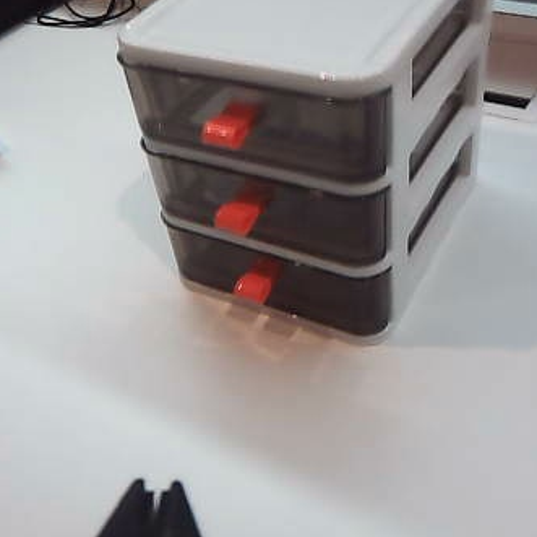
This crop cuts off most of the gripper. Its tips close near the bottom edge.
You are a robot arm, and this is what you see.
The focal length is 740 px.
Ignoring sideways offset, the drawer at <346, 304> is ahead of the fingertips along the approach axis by 23.5 cm.
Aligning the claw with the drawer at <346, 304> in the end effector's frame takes 6.3 cm right and 14.6 cm down.
